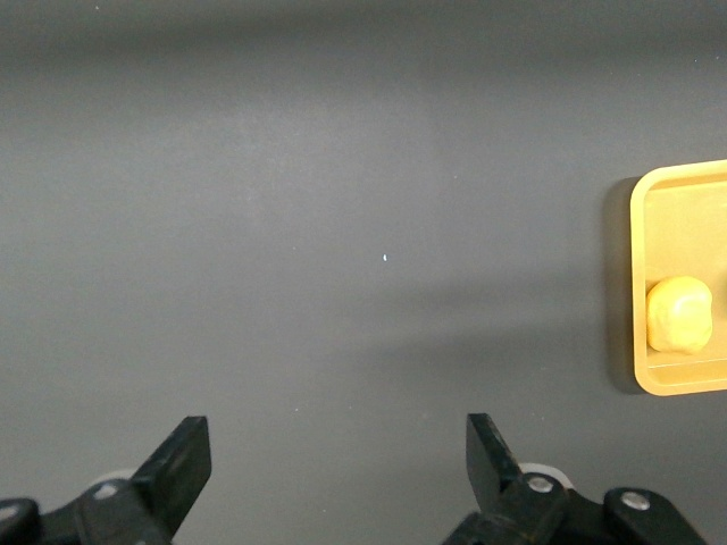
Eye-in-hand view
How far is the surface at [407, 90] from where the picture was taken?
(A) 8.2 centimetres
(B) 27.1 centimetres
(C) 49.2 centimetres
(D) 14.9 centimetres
(C) 49.2 centimetres
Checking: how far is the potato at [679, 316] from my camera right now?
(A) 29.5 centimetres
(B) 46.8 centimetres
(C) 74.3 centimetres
(B) 46.8 centimetres
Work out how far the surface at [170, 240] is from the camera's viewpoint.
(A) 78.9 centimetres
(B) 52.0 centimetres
(B) 52.0 centimetres
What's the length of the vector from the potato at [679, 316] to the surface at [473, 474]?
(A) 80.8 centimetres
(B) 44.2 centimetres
(B) 44.2 centimetres
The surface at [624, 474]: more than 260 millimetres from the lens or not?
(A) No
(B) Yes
(B) Yes
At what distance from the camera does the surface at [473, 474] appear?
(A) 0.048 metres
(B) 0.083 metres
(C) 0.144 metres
(C) 0.144 metres
